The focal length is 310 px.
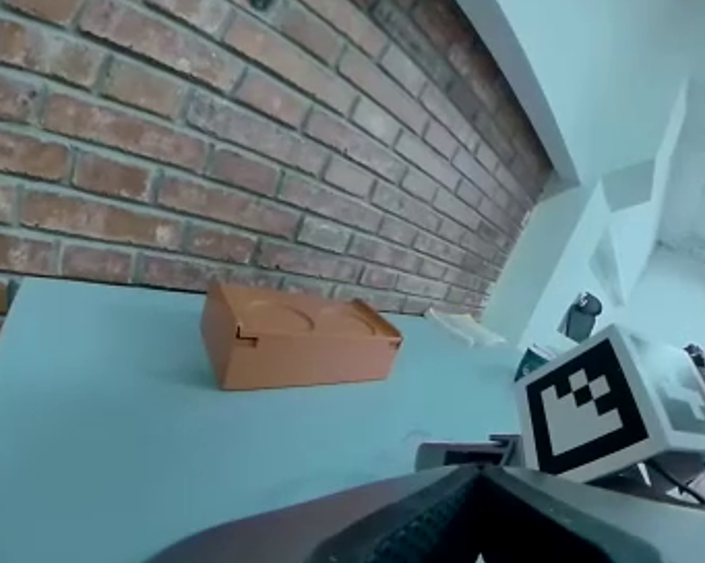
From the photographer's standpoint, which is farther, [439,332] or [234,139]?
[439,332]

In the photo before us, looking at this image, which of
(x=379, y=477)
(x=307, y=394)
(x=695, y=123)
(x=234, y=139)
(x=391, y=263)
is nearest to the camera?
(x=379, y=477)

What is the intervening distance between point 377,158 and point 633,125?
39.45 inches

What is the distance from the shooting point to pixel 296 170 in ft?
1.798

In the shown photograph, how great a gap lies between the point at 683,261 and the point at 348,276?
5.290 meters

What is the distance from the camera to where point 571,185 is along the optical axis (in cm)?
95.7

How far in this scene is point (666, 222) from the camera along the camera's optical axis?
10.105ft

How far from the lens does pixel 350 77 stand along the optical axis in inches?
20.39

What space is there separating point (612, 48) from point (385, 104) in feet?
2.656

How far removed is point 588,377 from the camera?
4.01 inches

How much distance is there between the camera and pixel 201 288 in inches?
21.14

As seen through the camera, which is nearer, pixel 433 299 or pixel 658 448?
pixel 658 448

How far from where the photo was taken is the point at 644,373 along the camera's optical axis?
0.265ft

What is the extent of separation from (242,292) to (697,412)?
0.447m

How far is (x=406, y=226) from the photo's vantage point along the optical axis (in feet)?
2.439

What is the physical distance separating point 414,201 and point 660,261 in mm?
5055

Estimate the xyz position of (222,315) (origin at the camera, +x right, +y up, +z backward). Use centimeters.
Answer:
(-14.7, -3.6, -36.4)

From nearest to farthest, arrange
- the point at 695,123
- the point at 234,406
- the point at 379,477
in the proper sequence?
1. the point at 379,477
2. the point at 234,406
3. the point at 695,123

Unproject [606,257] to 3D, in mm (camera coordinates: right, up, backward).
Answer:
(1846, 231, -1801)

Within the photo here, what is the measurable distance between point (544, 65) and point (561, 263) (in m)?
0.711

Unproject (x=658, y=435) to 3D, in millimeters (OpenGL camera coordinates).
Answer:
(98, -52, -62)

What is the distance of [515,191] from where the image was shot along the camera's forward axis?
939mm

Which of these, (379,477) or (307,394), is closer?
(379,477)
